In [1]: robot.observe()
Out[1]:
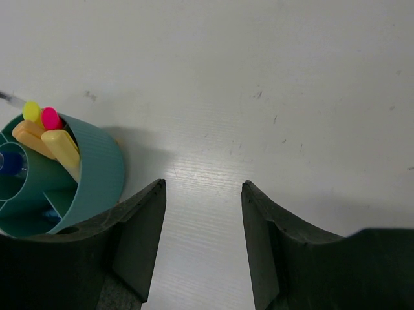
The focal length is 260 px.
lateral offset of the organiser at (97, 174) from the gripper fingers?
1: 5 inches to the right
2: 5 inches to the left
2
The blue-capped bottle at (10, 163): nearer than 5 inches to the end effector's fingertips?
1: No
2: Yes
1
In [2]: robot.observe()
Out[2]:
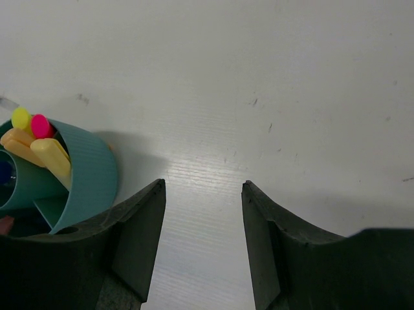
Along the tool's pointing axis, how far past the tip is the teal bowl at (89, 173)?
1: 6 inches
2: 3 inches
2
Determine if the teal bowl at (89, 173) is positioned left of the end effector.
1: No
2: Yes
2
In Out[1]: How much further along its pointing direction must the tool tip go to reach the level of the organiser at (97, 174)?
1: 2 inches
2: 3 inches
2
